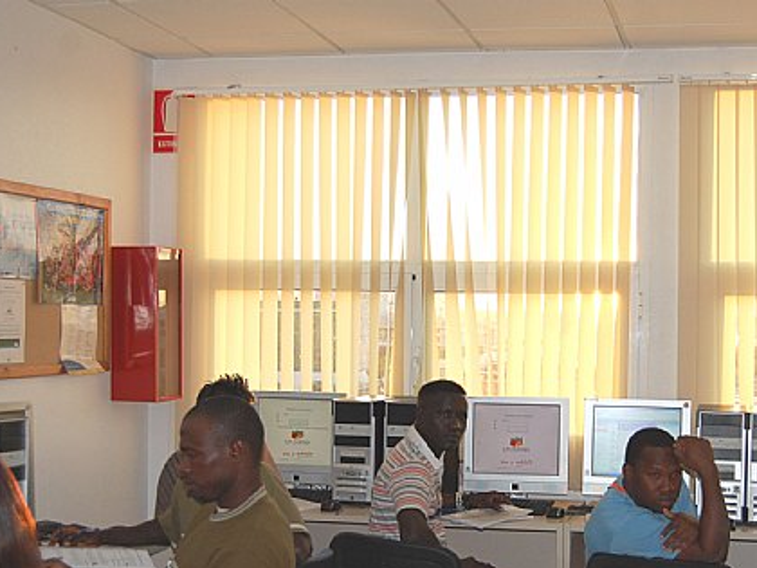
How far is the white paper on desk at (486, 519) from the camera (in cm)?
523.8
